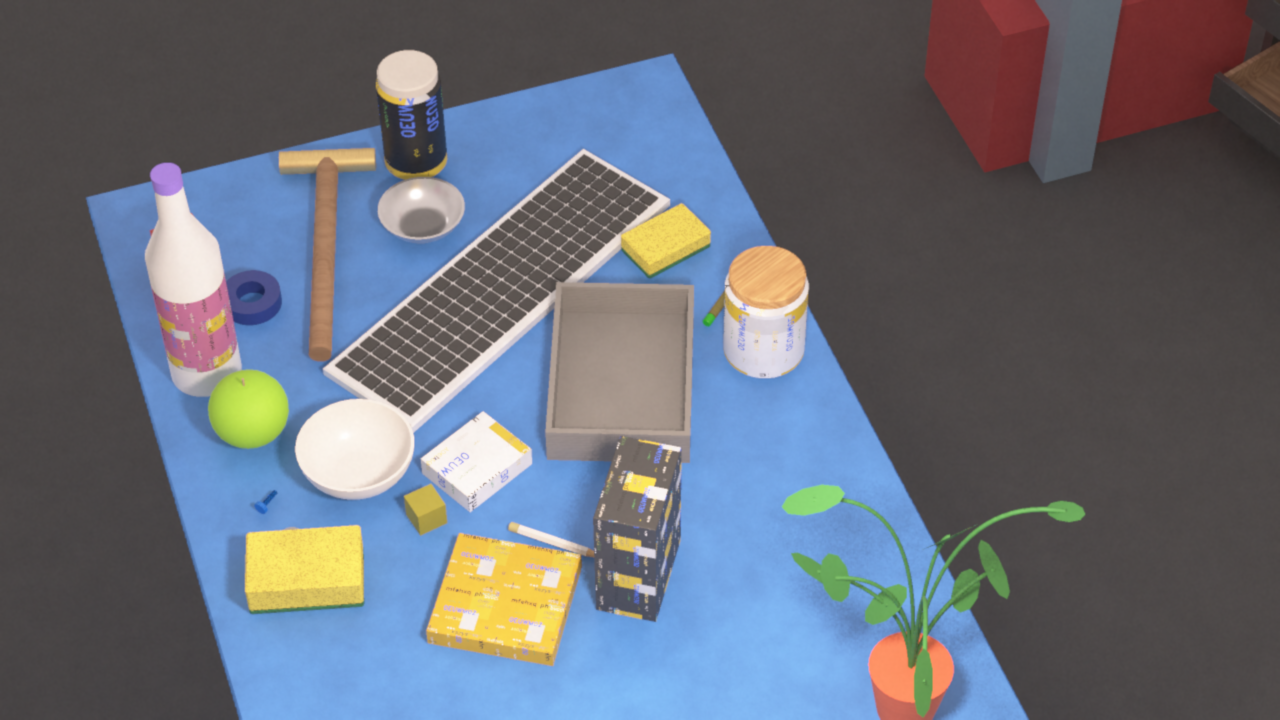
distance from camera to the bowl located at column 421, row 209: 2.91 m.
the box located at column 637, row 528 to the bowl located at column 421, row 209 dist: 0.64 m.
the keyboard located at column 495, row 289 z distance from camera: 2.81 m.
lens-to-box located at column 637, row 528 distance: 2.43 m.
lens-to-spot at column 578, row 377 distance: 2.75 m.
the jar located at column 765, row 312 distance from lens: 2.67 m.
the spot at column 449, row 380 depth value: 2.73 m.
